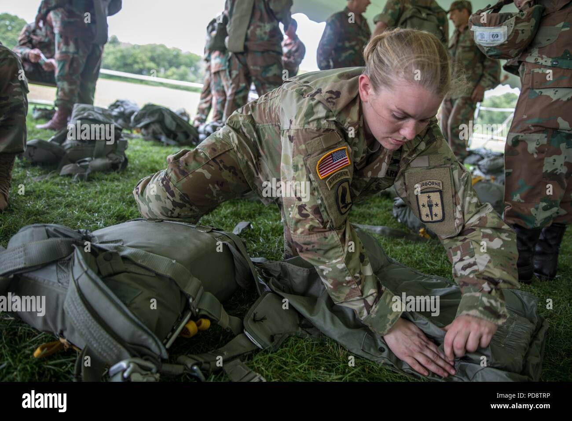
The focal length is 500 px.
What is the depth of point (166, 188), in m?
1.463
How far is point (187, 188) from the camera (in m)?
1.452
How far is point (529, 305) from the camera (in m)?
1.323
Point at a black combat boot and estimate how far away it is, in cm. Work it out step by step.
Location: (548, 251)
Edge pixels: (541, 280), (555, 223)
Size in the image = sqrt((555 - 541)^2 + (280 - 223)^2) = 59 px
Real size ≈ 19.8 cm
Depth = focal length * real size / size in the image = 500 * 19.8 / 59 = 167.8 cm
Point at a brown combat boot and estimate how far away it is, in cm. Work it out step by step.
Location: (57, 120)
Edge pixels: (36, 128), (71, 110)
Size in the image = sqrt((71 - 36)^2 + (128 - 110)^2) = 39 px
Real size ≈ 24.4 cm
Depth = focal length * real size / size in the image = 500 * 24.4 / 39 = 312.8 cm
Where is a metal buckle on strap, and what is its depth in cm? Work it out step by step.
Location: (135, 370)
Edge pixels: (110, 368), (158, 373)
Size in the image = sqrt((158 - 110)^2 + (373 - 368)^2) = 48 px
Real size ≈ 9.2 cm
Depth = focal length * real size / size in the image = 500 * 9.2 / 48 = 95.8 cm
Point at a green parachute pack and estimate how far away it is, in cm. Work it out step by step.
Location: (82, 145)
Edge pixels: (22, 156), (122, 137)
Size in the image = sqrt((122 - 22)^2 + (156 - 137)^2) = 102 px
Real size ≈ 48.7 cm
Depth = focal length * real size / size in the image = 500 * 48.7 / 102 = 238.7 cm
